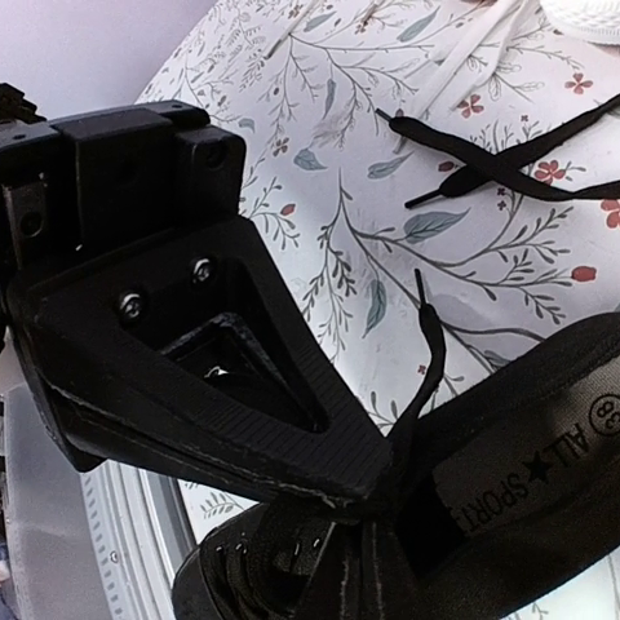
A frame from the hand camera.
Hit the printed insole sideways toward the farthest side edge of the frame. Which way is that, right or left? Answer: Left.
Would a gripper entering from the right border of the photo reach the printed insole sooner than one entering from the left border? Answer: Yes.
